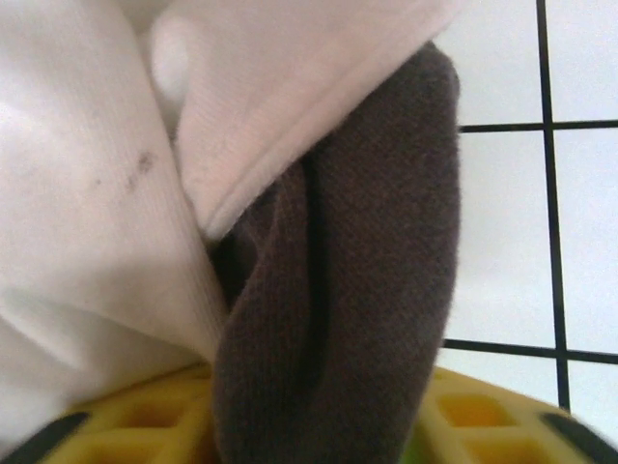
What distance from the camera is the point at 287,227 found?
0.060 metres

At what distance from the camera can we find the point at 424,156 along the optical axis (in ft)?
0.185

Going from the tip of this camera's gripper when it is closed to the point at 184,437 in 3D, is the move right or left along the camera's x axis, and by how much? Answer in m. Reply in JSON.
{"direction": "left", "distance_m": 0.020}

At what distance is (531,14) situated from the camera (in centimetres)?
18.5

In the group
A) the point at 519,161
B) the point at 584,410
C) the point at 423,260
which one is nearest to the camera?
the point at 423,260

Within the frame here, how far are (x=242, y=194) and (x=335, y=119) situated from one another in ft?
0.066

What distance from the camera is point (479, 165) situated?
0.175m

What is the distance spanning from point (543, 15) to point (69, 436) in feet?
0.787

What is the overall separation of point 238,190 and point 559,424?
6.5 cm

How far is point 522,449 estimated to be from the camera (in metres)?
0.058

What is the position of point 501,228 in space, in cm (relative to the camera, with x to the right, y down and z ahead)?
(8.5, -0.3, 16.7)

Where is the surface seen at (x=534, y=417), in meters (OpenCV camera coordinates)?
(0.038, 0.030, 0.063)

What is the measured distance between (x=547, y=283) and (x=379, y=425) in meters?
0.139

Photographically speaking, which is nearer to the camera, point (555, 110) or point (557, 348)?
point (557, 348)

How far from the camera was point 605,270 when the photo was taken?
154 millimetres

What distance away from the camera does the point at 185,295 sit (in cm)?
7.2

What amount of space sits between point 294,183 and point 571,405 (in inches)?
6.03

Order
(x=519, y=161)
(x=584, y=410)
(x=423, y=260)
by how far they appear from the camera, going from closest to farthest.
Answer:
1. (x=423, y=260)
2. (x=584, y=410)
3. (x=519, y=161)

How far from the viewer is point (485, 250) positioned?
6.56 inches

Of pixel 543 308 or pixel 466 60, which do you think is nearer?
pixel 543 308

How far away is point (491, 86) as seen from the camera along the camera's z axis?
0.598 ft

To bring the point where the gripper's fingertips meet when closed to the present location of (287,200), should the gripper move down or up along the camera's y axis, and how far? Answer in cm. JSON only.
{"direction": "up", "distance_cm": 4.0}

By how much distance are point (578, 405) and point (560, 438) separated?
11.5cm

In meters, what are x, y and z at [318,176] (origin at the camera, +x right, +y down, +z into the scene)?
(0.002, -0.009, 0.062)

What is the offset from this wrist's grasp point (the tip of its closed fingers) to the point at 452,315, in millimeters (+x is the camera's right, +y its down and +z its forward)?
(61, 1, 70)

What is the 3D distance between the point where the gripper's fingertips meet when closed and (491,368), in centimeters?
9.9
